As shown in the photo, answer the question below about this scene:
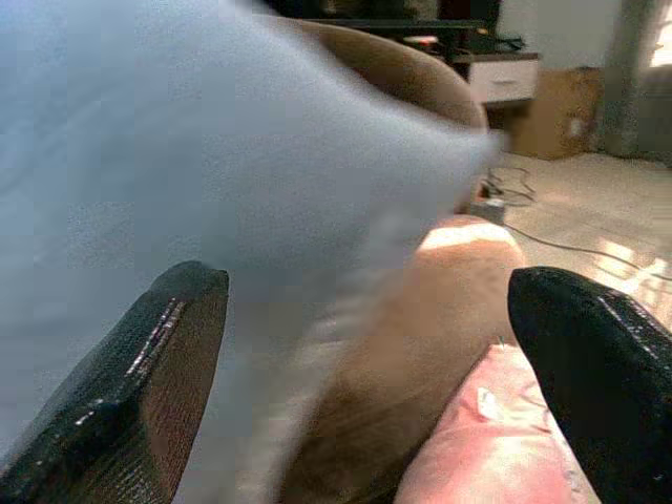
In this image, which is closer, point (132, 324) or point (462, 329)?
point (132, 324)

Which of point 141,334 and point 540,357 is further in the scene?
point 540,357

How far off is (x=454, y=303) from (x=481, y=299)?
0.04m

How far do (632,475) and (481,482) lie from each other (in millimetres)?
300

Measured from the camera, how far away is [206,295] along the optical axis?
0.08 m

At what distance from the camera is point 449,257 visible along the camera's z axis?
1.709 ft

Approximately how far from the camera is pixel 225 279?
101 mm

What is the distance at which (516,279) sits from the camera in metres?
0.10

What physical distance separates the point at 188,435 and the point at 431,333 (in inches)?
14.70

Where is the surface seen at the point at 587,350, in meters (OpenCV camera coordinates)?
(0.045, 0.018, 0.074)

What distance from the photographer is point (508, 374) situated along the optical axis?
1.391 ft

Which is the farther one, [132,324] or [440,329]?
[440,329]

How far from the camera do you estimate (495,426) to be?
1.218ft

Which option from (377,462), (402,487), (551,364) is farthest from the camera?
(377,462)

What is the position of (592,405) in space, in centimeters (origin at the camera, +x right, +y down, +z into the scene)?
(4.6, 2.8, 7.5)

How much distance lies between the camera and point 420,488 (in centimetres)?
31.6

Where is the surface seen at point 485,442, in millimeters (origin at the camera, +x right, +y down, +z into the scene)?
(128, 164, 355)

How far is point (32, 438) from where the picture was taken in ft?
0.18

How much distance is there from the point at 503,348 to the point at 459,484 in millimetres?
181

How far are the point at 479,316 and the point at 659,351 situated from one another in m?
0.42

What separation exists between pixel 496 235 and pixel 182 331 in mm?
608

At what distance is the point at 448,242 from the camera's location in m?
0.56

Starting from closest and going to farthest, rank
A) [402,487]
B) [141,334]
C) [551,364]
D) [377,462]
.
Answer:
[141,334] → [551,364] → [402,487] → [377,462]
